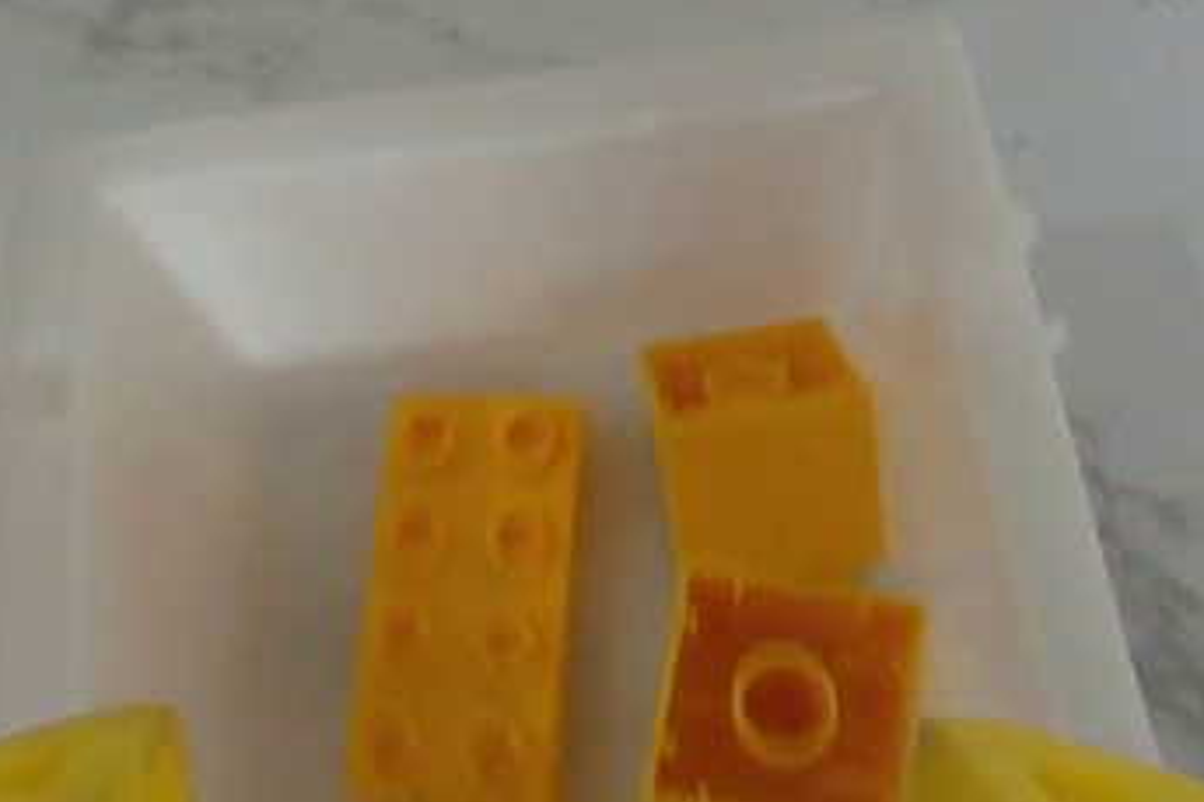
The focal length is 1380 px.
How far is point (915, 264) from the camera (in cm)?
16.7
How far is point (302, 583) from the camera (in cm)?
22.7
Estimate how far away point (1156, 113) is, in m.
0.25
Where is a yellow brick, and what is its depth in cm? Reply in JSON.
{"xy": [764, 425], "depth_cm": 20.0}
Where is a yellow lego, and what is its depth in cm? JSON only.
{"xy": [460, 670], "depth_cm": 20.4}
